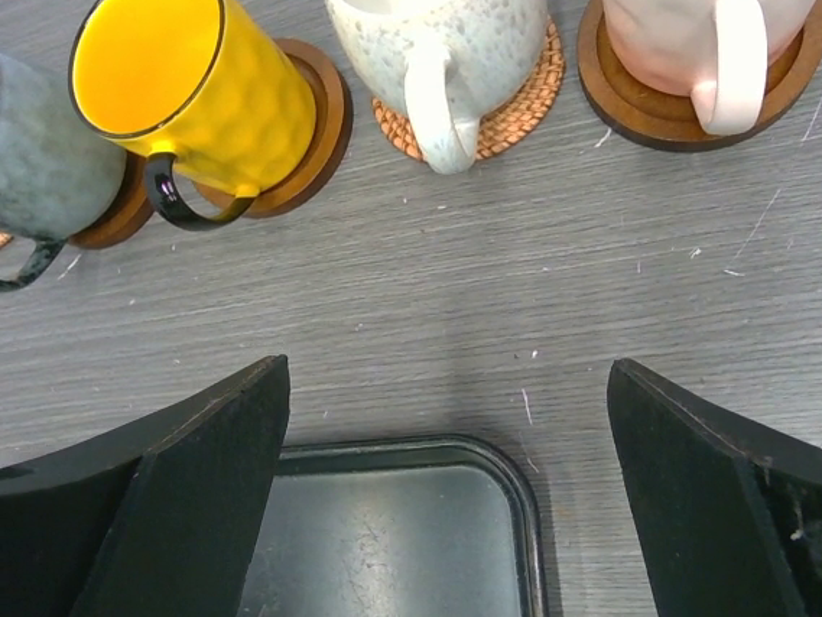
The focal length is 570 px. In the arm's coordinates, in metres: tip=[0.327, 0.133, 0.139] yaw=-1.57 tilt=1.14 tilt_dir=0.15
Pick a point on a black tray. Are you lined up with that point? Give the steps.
Black tray: pixel (399, 541)
Where the gripper would land, going straight down: (531, 401)
Error right in the picture ≈ -0.066 m
Error up in the picture ≈ -0.064 m
Picture right, in the arm's axes = (cos(yaw), sin(yaw)) = (cos(-1.57), sin(-1.57)) = (0.001, -1.000)
Picture up, in the arm's axes = (-sin(yaw), cos(yaw)) = (1.000, 0.001)
Move = error right × picture right + error up × picture up = -0.066 × (0.001, -1.000) + (-0.064) × (1.000, 0.001) = (-0.064, 0.066) m
Target = tip + move = (0.327, 0.133) + (-0.064, 0.066) = (0.263, 0.199) m
Length of the move = √((-0.064)² + 0.066²) = 0.092 m
Lined up (within 0.02 m)? 0.092 ≥ 0.02, so no
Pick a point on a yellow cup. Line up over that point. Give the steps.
Yellow cup: pixel (178, 78)
Where the gripper would land, going straight down: (531, 401)
Error right in the picture ≈ -0.170 m
Error up in the picture ≈ 0.167 m
Picture right, in the arm's axes = (cos(yaw), sin(yaw)) = (cos(-1.57), sin(-1.57)) = (0.001, -1.000)
Picture up, in the arm's axes = (-sin(yaw), cos(yaw)) = (1.000, 0.001)
Move = error right × picture right + error up × picture up = -0.170 × (0.001, -1.000) + 0.167 × (1.000, 0.001) = (0.167, 0.170) m
Target = tip + move = (0.327, 0.133) + (0.167, 0.170) = (0.494, 0.303) m
Length of the move = √(0.167² + 0.170²) = 0.238 m
Lined up to begin with (within 0.02 m)? 0.238 ≥ 0.02, so no
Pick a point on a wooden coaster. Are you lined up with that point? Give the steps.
Wooden coaster: pixel (656, 119)
Where the gripper would land, going straight down: (531, 401)
Error right in the picture ≈ 0.065 m
Error up in the picture ≈ 0.127 m
Picture right, in the arm's axes = (cos(yaw), sin(yaw)) = (cos(-1.57), sin(-1.57)) = (0.001, -1.000)
Picture up, in the arm's axes = (-sin(yaw), cos(yaw)) = (1.000, 0.001)
Move = error right × picture right + error up × picture up = 0.065 × (0.001, -1.000) + 0.127 × (1.000, 0.001) = (0.127, -0.065) m
Target = tip + move = (0.327, 0.133) + (0.127, -0.065) = (0.454, 0.068) m
Length of the move = √(0.127² + (-0.065)²) = 0.143 m
Lined up (within 0.02 m)? 0.143 ≥ 0.02, so no
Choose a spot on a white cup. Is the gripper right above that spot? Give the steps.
White cup: pixel (441, 28)
Where the gripper would land, going straight down: (531, 401)
Error right in the picture ≈ -0.014 m
Error up in the picture ≈ 0.136 m
Picture right, in the arm's axes = (cos(yaw), sin(yaw)) = (cos(-1.57), sin(-1.57)) = (0.001, -1.000)
Picture up, in the arm's axes = (-sin(yaw), cos(yaw)) = (1.000, 0.001)
Move = error right × picture right + error up × picture up = -0.014 × (0.001, -1.000) + 0.136 × (1.000, 0.001) = (0.136, 0.014) m
Target = tip + move = (0.327, 0.133) + (0.136, 0.014) = (0.463, 0.147) m
Length of the move = √(0.136² + 0.014²) = 0.137 m
Lined up (within 0.02 m)? 0.137 ≥ 0.02, so no
